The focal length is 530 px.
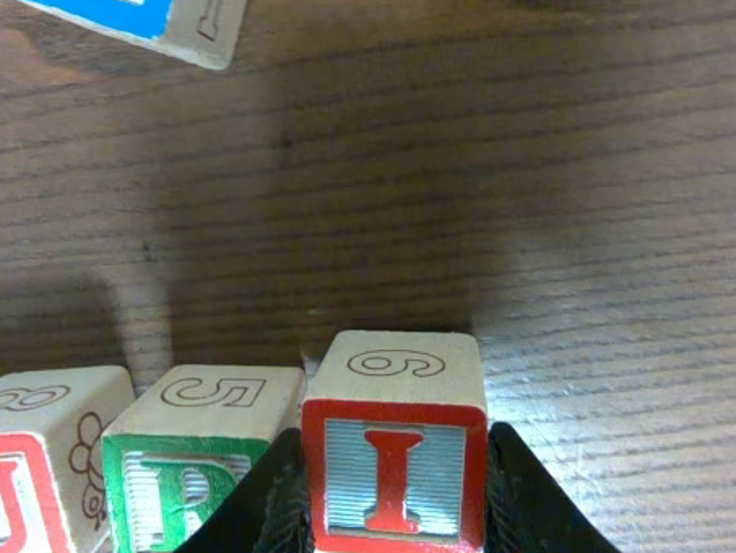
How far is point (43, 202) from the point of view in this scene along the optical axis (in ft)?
0.370

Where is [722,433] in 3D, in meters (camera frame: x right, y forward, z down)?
(0.079, 0.115, 0.035)

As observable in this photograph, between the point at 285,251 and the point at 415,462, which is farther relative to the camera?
the point at 285,251

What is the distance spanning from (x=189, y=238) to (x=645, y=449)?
0.111m

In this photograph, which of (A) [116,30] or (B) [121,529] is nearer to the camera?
(A) [116,30]

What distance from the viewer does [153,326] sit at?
118mm

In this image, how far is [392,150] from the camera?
4.16 inches

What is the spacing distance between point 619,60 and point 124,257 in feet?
0.356

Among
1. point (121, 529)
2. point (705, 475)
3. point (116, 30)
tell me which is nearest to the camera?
point (116, 30)

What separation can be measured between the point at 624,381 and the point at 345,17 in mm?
96

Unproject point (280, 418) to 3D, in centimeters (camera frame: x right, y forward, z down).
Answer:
(-1.6, 9.7, 2.6)

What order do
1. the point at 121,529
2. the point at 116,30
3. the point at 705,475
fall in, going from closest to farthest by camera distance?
the point at 116,30 → the point at 121,529 → the point at 705,475

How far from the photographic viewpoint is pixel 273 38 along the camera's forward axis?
102 mm

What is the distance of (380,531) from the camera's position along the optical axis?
85 millimetres

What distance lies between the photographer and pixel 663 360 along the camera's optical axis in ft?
0.367

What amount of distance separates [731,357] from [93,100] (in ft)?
0.473

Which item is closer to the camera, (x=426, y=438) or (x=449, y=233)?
(x=426, y=438)

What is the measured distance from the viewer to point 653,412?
0.115 metres

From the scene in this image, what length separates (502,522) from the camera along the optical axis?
64mm

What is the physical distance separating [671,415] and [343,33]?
10.7 centimetres

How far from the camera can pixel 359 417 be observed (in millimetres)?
83

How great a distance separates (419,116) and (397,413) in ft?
0.189

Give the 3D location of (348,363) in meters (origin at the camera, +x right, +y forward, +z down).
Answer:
(-0.003, 0.096, 0.016)
